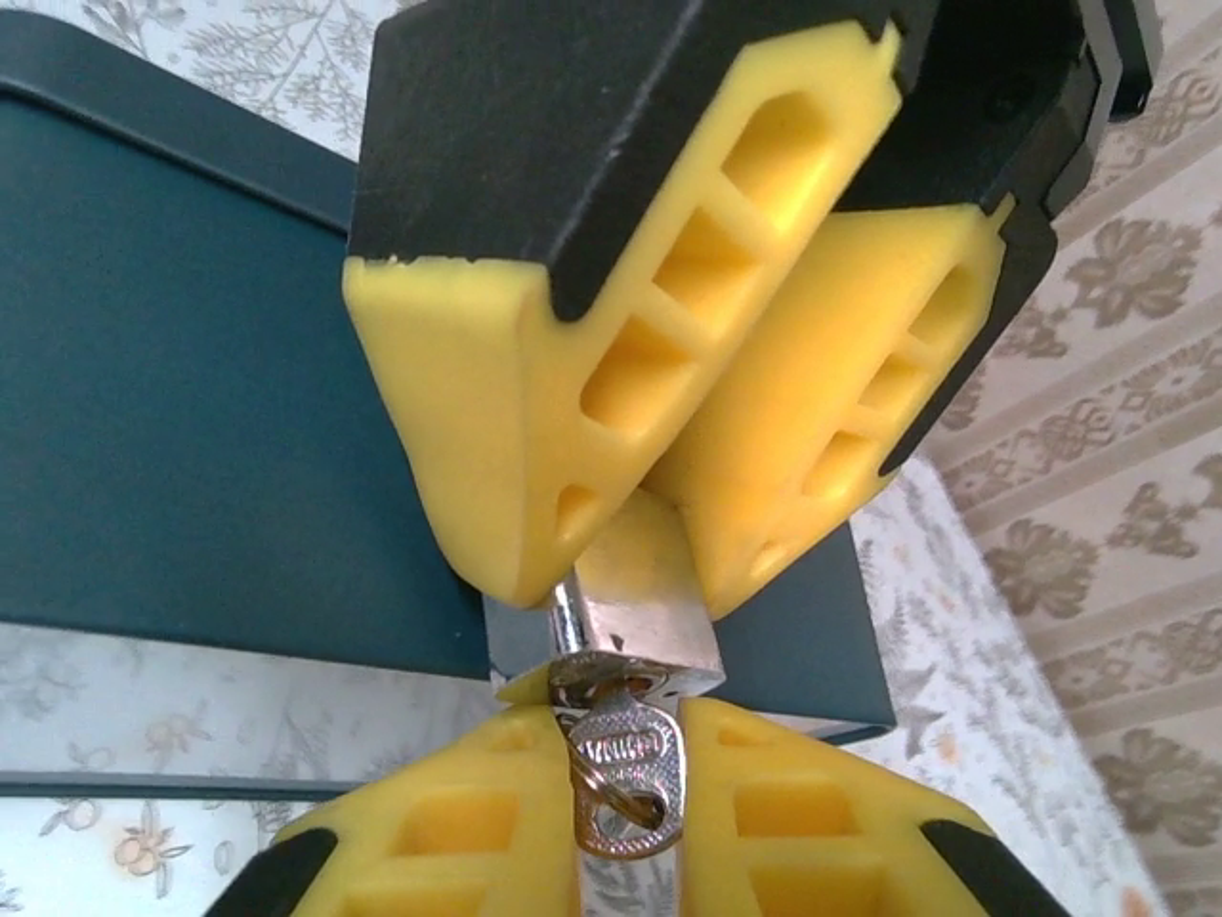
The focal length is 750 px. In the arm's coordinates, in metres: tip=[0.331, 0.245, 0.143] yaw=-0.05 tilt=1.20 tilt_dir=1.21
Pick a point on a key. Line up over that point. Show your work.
Key: pixel (615, 788)
Going straight down, the gripper lands at: (626, 742)
Offset right in the image ≈ -0.009 m
Offset up in the image ≈ -0.008 m
Image right, in the arm's axes = (cos(yaw), sin(yaw)) = (cos(-0.05), sin(-0.05)) = (0.999, -0.050)
Image up, in the arm's axes = (-sin(yaw), cos(yaw)) = (0.050, 0.999)
Move = offset right × image right + offset up × image up = -0.009 × (0.999, -0.050) + (-0.008) × (0.050, 0.999) = (-0.009, -0.008) m
New position = tip + move = (0.331, 0.245) + (-0.009, -0.008) = (0.322, 0.237) m
Length of the move = √((-0.009)² + (-0.008)²) = 0.012 m
Already lined up (within 0.02 m)? 0.012 < 0.02, so yes
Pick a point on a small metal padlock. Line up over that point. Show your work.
Small metal padlock: pixel (640, 583)
Going straight down, the gripper lands at: (626, 742)
Offset right in the image ≈ -0.009 m
Offset up in the image ≈ 0.014 m
Image right, in the arm's axes = (cos(yaw), sin(yaw)) = (cos(-0.05), sin(-0.05)) = (0.999, -0.050)
Image up, in the arm's axes = (-sin(yaw), cos(yaw)) = (0.050, 0.999)
Move = offset right × image right + offset up × image up = -0.009 × (0.999, -0.050) + 0.014 × (0.050, 0.999) = (-0.008, 0.014) m
New position = tip + move = (0.331, 0.245) + (-0.008, 0.014) = (0.323, 0.259) m
Length of the move = √((-0.008)² + 0.014²) = 0.016 m
Already lined up (within 0.02 m)? 0.016 < 0.02, so yes
